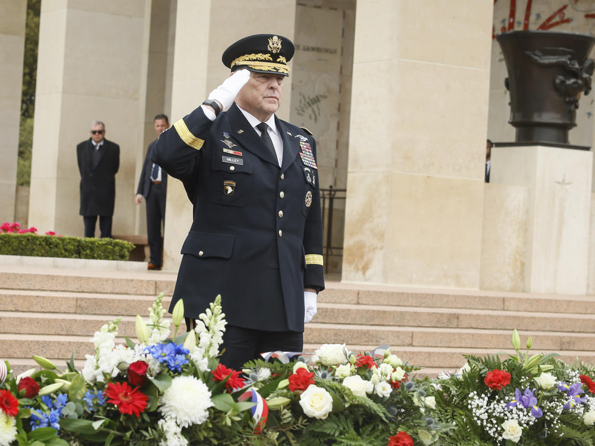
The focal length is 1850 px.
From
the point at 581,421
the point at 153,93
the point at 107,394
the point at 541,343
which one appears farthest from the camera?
the point at 153,93

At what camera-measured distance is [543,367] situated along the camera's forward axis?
23.5 feet

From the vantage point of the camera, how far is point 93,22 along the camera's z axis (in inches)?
1092

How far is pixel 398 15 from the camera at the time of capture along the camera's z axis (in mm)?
20290

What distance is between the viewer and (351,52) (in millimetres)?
32840

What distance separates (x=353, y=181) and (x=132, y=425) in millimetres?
15884

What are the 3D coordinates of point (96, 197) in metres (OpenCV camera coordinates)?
(-2.85, -0.36, 26.25)

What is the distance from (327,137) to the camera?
108ft

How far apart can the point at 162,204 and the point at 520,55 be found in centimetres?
498

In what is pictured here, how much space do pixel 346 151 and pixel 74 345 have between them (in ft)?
65.6

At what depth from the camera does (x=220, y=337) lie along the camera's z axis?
551 centimetres

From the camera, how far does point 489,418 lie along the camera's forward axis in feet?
22.3

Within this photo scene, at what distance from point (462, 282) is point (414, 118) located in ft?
6.25

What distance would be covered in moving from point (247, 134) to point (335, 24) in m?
25.3

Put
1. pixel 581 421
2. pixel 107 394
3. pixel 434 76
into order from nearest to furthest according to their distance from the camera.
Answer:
pixel 107 394
pixel 581 421
pixel 434 76

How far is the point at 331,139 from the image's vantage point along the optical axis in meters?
32.9

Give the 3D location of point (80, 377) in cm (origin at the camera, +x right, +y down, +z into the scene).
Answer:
(-60, 43, 511)

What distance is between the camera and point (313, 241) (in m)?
8.09

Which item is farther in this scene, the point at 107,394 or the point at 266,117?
the point at 266,117

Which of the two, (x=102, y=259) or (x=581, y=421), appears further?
(x=102, y=259)

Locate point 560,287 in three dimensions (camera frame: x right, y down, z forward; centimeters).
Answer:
(313, 77, 2195)

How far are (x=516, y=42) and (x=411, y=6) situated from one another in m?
2.06

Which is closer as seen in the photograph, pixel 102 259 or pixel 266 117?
pixel 266 117
